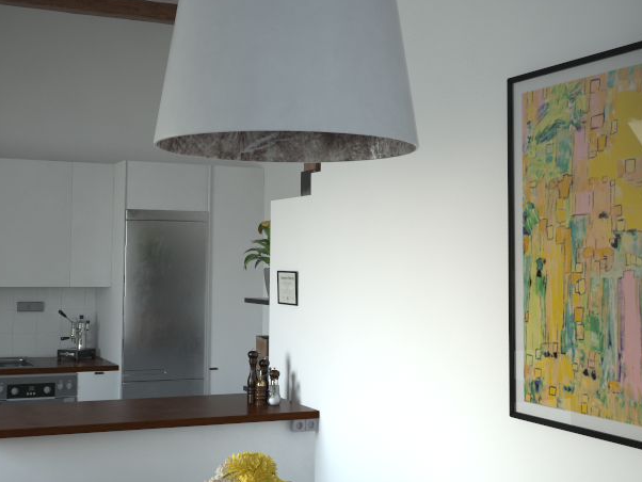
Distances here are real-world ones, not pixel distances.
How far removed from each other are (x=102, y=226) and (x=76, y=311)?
2.62 feet

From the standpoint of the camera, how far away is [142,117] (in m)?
7.50

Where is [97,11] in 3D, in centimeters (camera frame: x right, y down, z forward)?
(-166, -170, 692)

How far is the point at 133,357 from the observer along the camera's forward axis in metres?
6.66

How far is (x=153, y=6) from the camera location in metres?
7.10

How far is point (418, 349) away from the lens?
3.91 meters

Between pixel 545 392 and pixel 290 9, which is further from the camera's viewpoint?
pixel 545 392

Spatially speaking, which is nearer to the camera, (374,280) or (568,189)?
(568,189)

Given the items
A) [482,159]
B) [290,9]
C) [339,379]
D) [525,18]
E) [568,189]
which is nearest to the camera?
[290,9]

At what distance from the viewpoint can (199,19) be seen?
227 cm

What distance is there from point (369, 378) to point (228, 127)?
2.32 m

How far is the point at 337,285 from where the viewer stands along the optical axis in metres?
4.58

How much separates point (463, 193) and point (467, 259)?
0.25m

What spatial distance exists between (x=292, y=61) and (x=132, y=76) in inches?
219

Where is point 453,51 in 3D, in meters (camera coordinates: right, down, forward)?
(0.52, -0.74, 3.70)

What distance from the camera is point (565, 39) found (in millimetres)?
3111

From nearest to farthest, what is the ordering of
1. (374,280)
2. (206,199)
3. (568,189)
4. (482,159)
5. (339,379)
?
(568,189) → (482,159) → (374,280) → (339,379) → (206,199)

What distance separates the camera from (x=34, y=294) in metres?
7.12

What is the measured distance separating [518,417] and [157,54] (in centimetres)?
518

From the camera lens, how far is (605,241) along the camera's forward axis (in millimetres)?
2897

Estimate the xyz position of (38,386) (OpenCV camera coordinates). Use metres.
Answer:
(-1.91, 0.99, 6.39)

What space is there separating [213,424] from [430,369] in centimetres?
121

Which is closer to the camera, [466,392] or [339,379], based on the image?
[466,392]
